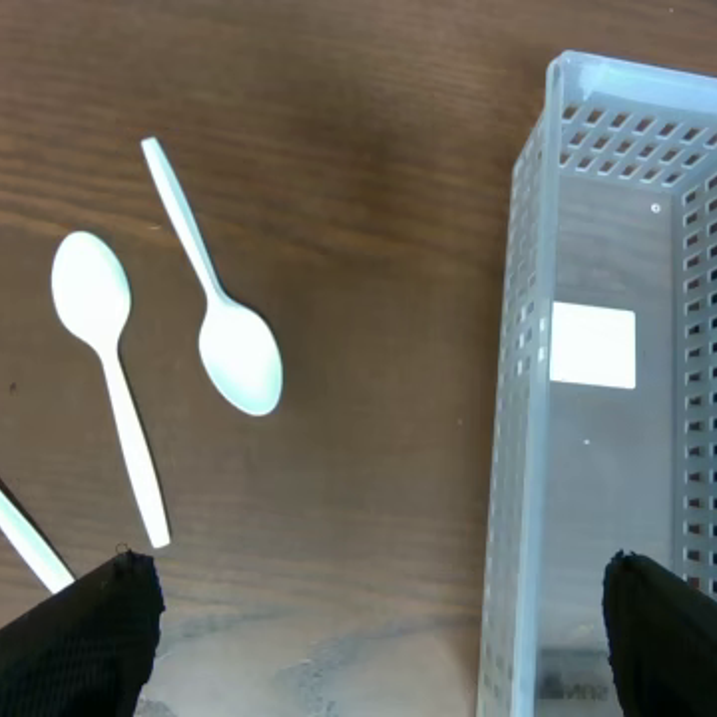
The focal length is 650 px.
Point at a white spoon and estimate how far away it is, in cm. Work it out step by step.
Pixel: (88, 279)
Opposite edges: (71, 235), (168, 526)
Apparent size = √((168 - 71)² + (526 - 235)²) = 307 px
Real size ≈ 16.0 cm
Distance from the camera = focal length × real size / apparent size = 650 × 16.0 / 307 = 33.9 cm
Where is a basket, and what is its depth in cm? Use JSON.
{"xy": [656, 461], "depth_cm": 35.8}
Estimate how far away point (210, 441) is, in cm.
33.1
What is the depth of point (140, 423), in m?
0.328
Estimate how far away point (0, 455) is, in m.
0.316
